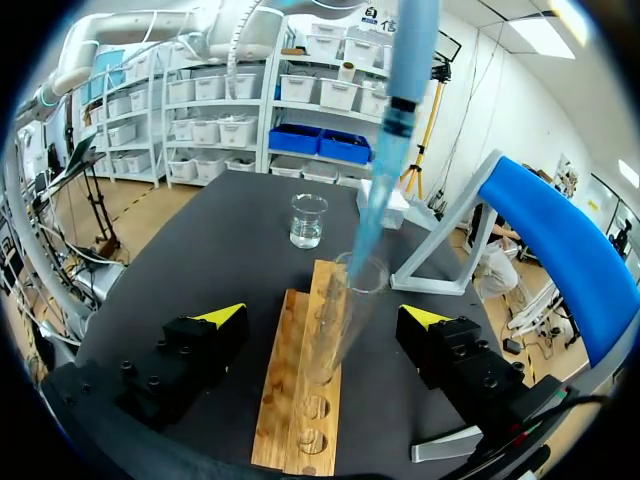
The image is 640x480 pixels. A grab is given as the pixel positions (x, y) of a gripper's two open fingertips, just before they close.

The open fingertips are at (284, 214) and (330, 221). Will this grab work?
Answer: Yes

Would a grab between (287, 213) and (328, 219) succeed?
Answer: Yes

